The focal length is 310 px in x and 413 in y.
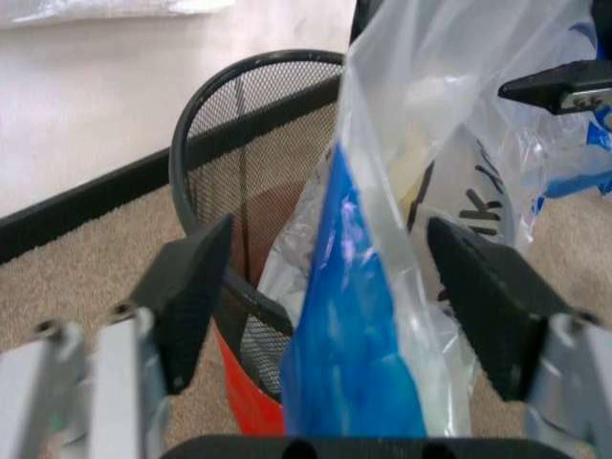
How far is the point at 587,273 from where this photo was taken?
23.69 inches

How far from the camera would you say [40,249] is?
42.7 centimetres

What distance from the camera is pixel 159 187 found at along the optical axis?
1.711 ft

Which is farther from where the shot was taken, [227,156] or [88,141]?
[88,141]

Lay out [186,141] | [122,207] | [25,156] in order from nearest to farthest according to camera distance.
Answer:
[186,141]
[25,156]
[122,207]

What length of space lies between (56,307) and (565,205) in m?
0.98

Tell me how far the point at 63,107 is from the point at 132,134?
0.287 ft

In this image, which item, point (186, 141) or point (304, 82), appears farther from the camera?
point (304, 82)

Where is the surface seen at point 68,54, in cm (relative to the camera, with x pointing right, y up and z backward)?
(-27.6, 15.8, -36.1)

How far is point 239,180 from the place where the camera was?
1.025ft

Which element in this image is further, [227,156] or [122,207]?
[122,207]

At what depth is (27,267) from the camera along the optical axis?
1.351 feet

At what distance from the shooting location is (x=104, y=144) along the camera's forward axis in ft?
1.43

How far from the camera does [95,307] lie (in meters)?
0.40

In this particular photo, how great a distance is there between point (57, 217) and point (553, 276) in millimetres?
825

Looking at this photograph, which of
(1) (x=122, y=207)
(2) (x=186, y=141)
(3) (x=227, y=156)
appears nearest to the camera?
(2) (x=186, y=141)

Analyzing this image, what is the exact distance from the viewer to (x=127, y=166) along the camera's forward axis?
0.47m

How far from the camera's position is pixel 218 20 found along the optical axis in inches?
18.55

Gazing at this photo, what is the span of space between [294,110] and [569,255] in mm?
632

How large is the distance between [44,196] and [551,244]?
0.88 metres

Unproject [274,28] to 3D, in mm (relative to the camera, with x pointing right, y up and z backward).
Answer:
(-51, 273, -550)

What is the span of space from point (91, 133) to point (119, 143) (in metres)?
0.04

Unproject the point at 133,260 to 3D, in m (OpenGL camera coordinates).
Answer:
(-0.244, -0.029, -0.445)
